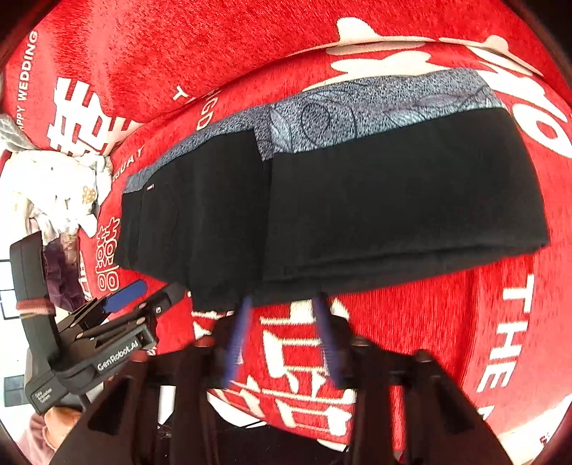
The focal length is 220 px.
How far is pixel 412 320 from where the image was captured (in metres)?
0.15

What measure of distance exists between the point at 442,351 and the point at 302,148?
20.2cm

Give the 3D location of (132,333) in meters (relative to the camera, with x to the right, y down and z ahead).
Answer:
(-0.097, 0.059, 0.110)

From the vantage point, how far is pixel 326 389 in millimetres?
171

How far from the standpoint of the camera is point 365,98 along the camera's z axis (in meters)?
0.14

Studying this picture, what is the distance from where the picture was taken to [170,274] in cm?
25.1

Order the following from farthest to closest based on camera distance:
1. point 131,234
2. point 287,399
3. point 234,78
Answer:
point 131,234, point 234,78, point 287,399

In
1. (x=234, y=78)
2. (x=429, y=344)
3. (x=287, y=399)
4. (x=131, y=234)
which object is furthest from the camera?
(x=131, y=234)

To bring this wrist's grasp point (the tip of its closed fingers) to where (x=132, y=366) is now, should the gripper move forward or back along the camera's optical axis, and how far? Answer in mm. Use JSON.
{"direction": "back", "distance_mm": 69}

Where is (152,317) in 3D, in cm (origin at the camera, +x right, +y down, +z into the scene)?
(-9.2, 5.3, 13.1)

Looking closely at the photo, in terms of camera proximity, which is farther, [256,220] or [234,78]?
[234,78]

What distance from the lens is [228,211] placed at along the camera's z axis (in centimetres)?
21.0

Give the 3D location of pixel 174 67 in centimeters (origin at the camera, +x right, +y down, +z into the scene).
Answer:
(-14.9, -24.2, 20.5)

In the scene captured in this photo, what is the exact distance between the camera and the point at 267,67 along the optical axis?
242mm

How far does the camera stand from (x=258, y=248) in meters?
0.20

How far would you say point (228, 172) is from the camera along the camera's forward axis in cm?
21.1

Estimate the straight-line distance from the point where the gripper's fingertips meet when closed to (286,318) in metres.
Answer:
0.07

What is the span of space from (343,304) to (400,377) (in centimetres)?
10.4

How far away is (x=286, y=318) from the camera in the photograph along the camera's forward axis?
19.0 cm

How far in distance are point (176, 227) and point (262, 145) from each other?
0.15 meters

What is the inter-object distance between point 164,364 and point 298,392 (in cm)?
16.7

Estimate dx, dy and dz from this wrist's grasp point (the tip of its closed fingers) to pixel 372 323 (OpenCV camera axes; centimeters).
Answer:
(7.3, 2.9, 3.1)

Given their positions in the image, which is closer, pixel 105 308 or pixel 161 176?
pixel 105 308

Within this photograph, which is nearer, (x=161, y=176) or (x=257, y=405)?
(x=257, y=405)

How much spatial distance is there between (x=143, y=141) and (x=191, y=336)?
416 mm

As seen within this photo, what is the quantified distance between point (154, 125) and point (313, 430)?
0.58 metres

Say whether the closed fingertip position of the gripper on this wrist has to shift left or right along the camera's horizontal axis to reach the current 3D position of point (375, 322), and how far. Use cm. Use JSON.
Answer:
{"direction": "right", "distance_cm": 7.6}
